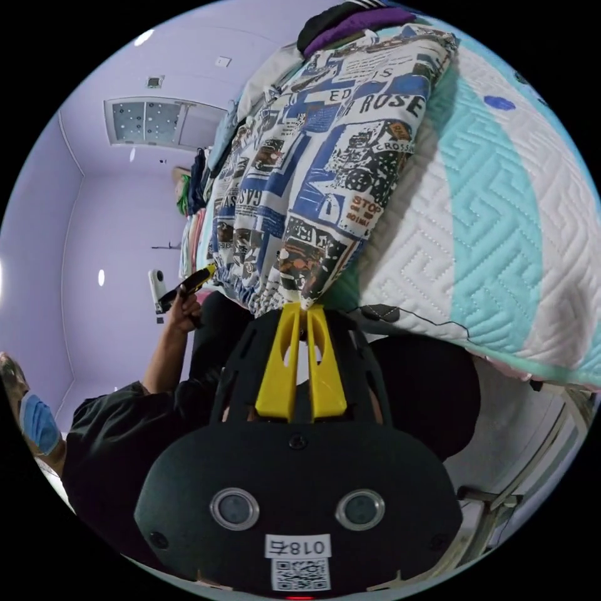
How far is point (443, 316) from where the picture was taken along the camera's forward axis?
8.6 cm

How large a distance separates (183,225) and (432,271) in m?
2.93

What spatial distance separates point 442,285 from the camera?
82 mm

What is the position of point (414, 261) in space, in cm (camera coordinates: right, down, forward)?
(6.7, -2.8, 9.2)

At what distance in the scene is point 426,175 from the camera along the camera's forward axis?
0.07m

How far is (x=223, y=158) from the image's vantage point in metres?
0.55

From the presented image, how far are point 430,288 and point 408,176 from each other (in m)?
0.07

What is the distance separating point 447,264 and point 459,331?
1.57 inches

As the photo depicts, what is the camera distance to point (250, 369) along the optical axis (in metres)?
0.07

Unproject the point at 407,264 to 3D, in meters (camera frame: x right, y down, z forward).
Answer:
(0.064, -0.026, 0.095)

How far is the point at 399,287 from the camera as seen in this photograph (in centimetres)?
10.2

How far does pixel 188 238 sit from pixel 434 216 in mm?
980

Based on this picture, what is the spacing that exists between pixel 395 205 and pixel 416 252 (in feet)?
0.11

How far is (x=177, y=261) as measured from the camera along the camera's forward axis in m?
2.13

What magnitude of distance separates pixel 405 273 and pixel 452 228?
0.04m

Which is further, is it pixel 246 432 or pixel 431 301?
pixel 431 301

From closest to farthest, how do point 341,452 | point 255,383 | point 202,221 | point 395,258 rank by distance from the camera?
1. point 341,452
2. point 255,383
3. point 395,258
4. point 202,221

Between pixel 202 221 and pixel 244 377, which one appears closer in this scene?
pixel 244 377

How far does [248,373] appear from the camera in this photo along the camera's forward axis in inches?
2.81

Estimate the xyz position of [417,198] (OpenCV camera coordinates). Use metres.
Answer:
(0.070, -0.067, 0.082)

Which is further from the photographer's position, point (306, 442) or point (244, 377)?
point (244, 377)

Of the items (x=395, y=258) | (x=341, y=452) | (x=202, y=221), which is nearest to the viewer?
(x=341, y=452)

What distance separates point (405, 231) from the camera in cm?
9.2
